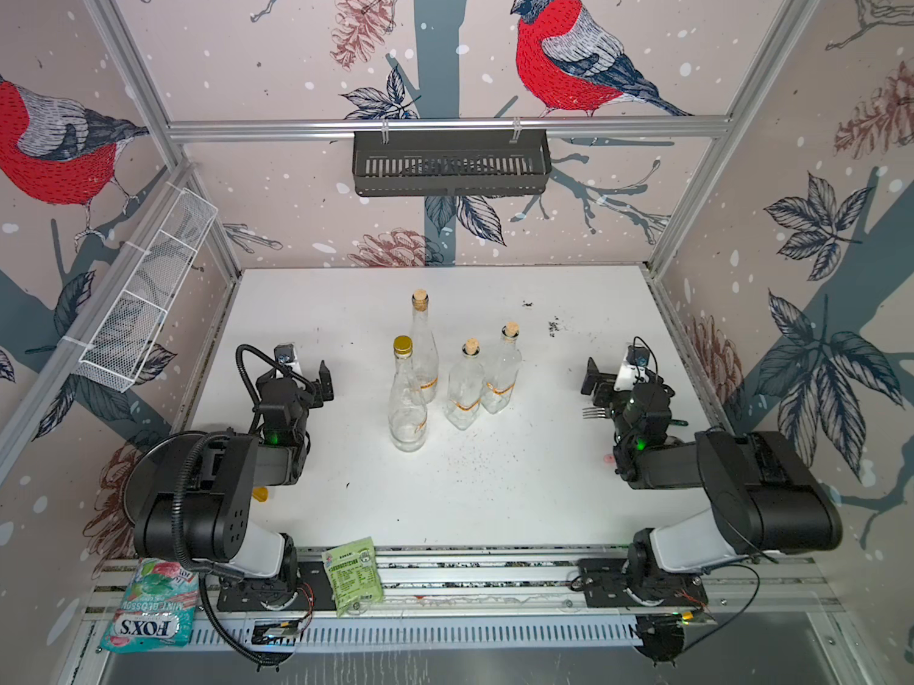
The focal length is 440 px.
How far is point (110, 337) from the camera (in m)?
0.803
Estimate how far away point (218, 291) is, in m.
1.227
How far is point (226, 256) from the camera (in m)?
1.209
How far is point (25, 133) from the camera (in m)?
0.644
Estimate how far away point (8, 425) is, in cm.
56.0
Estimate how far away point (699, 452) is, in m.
0.521
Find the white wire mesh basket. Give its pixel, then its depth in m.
(112, 360), 0.728 m
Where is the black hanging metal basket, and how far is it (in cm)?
(386, 163), 95.2 cm
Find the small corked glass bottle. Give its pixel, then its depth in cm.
(463, 405), 85.0 cm
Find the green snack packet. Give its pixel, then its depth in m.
(353, 573), 0.748 m
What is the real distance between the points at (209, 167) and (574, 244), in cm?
94.5
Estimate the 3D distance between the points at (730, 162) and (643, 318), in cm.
39.5
